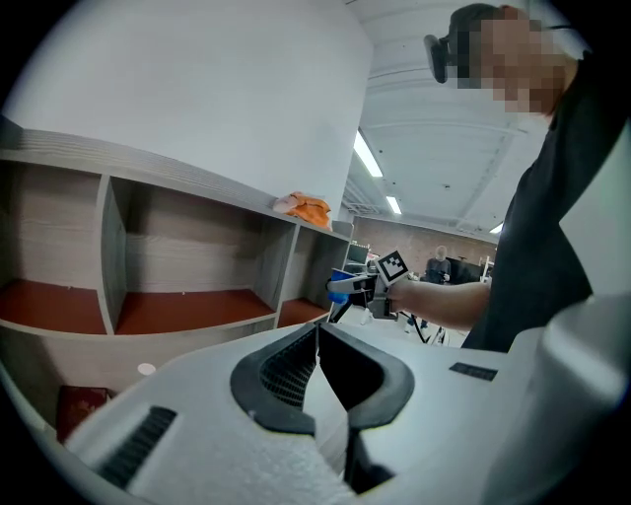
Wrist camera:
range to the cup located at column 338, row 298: 34.8 cm
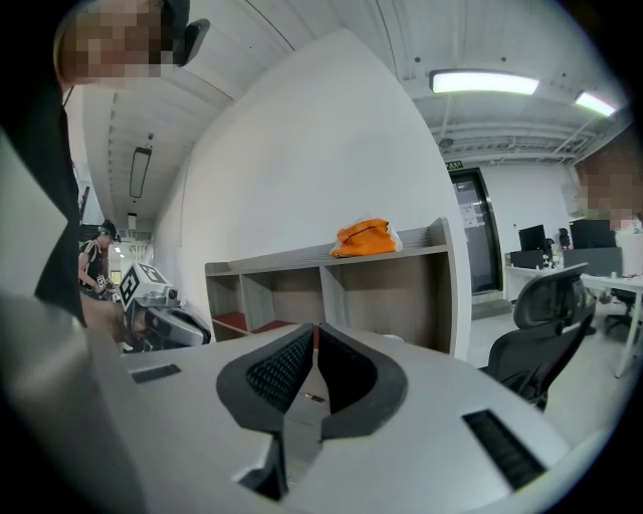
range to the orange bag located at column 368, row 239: 33.7 cm
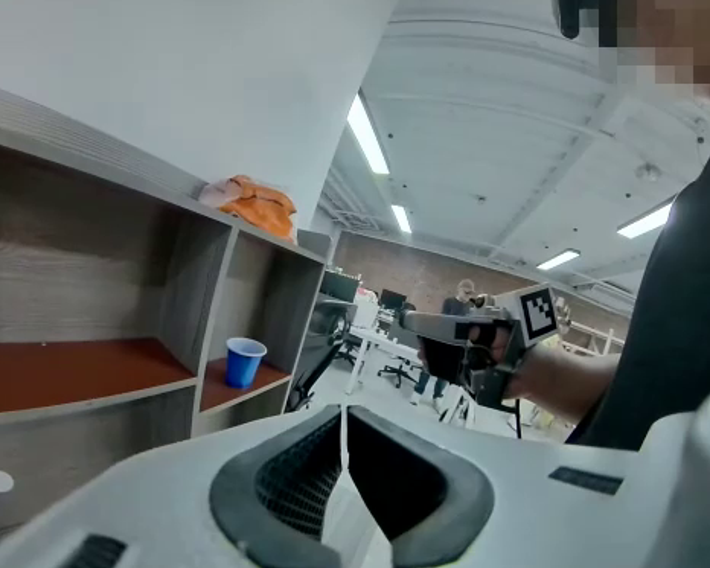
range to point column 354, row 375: 262.6 cm
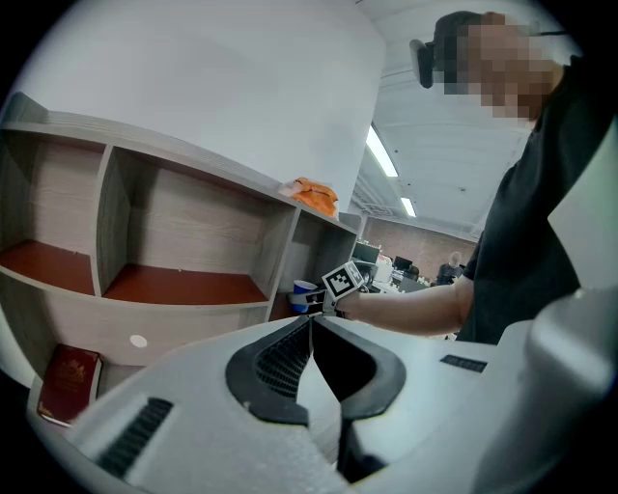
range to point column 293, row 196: 31.5 cm
